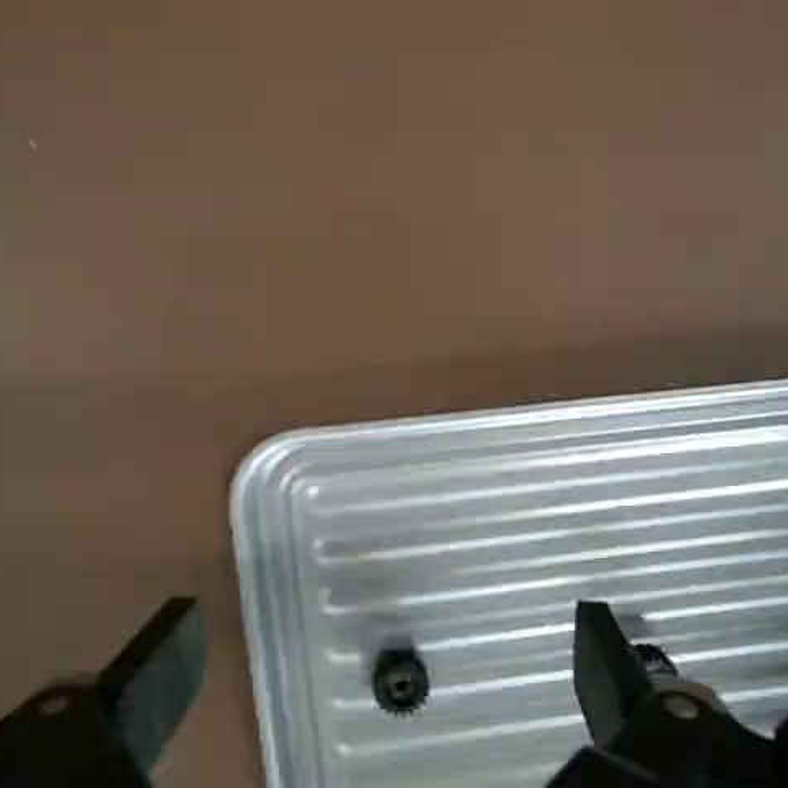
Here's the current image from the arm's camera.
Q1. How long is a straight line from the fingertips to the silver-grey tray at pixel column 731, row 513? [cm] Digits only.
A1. 16.7

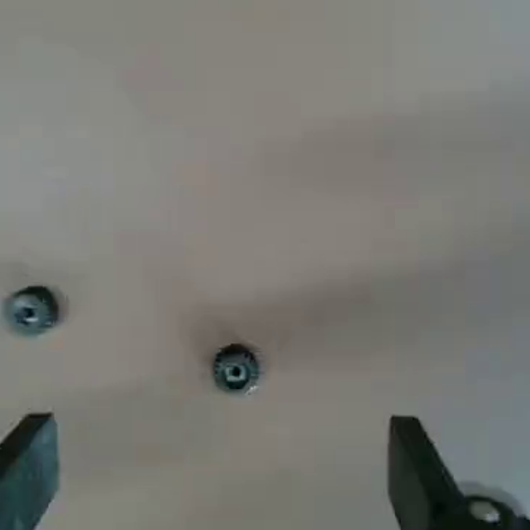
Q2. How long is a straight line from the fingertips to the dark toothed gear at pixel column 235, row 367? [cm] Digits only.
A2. 10.7

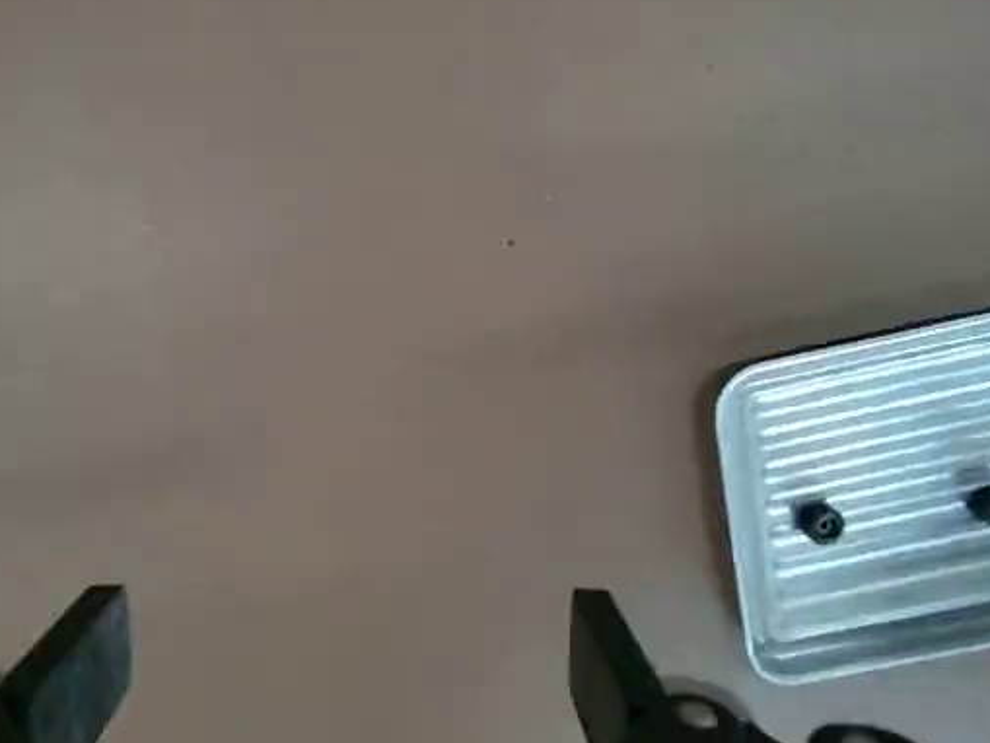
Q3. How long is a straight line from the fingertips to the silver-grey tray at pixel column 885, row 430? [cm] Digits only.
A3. 39.6

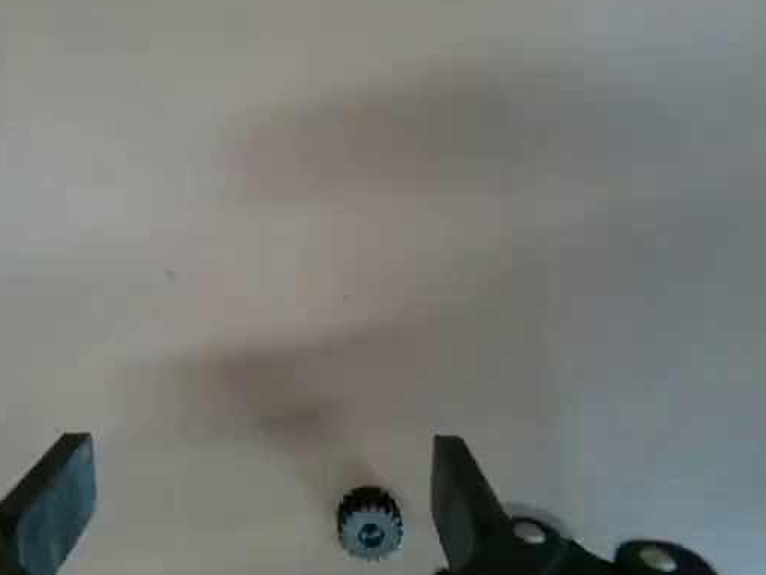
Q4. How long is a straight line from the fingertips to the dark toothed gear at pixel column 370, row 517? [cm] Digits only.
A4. 5.5

